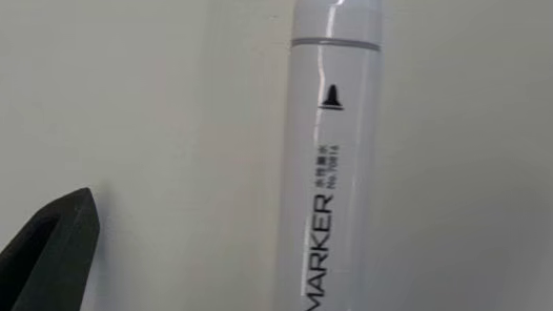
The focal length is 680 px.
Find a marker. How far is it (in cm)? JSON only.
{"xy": [335, 24], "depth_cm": 11.7}
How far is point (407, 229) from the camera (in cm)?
13.3
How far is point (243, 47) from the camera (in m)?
0.131
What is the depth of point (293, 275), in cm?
11.9
